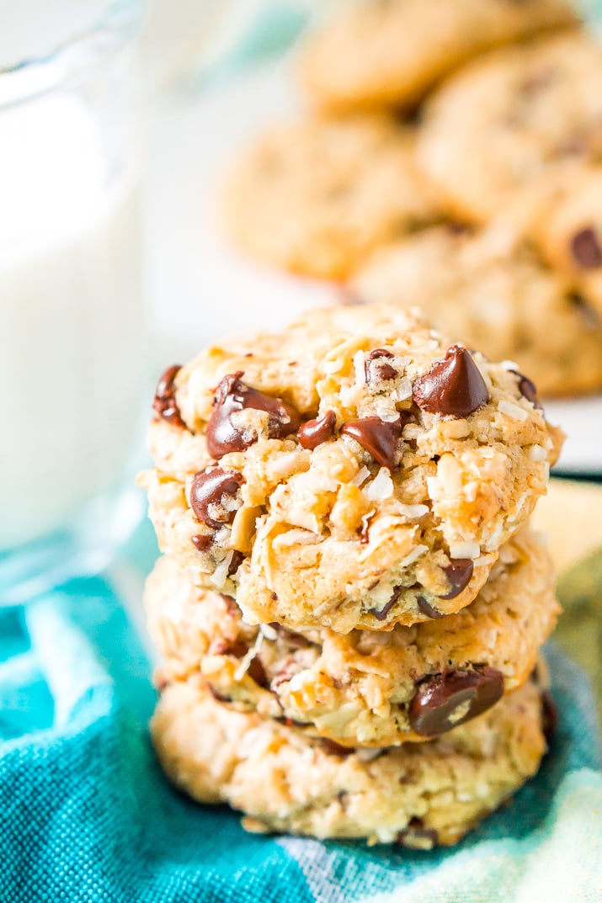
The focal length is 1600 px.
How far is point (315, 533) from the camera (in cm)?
22.6
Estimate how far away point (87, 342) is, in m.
0.33
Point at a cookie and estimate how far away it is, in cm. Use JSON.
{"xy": [346, 470], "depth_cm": 22.7}
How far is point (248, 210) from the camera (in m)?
0.45
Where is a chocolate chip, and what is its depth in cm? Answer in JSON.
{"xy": [242, 402], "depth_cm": 23.4}
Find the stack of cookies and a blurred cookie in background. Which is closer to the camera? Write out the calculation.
Stack of cookies: at (348, 580), depth ~ 22.1 cm
Blurred cookie in background: at (327, 193), depth ~ 44.7 cm
Compare the depths: 22.1 < 44.7
Closer: stack of cookies
